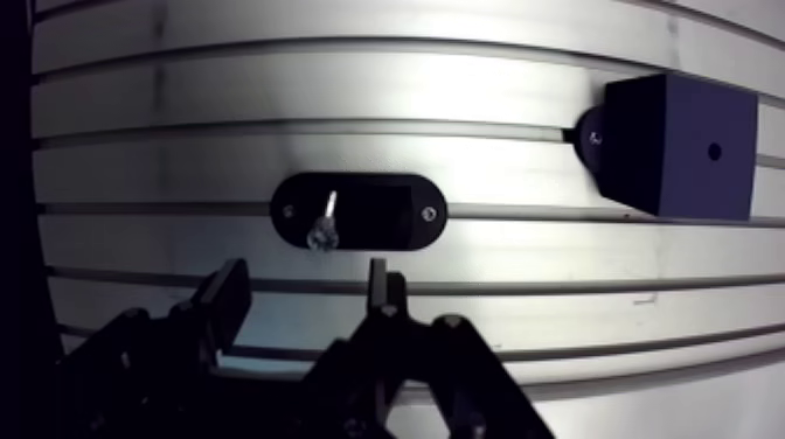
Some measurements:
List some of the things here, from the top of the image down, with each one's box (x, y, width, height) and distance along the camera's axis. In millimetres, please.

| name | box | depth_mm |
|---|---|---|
| black box | [597, 74, 161, 147] | 190 |
| black oval plate | [270, 173, 179, 78] | 252 |

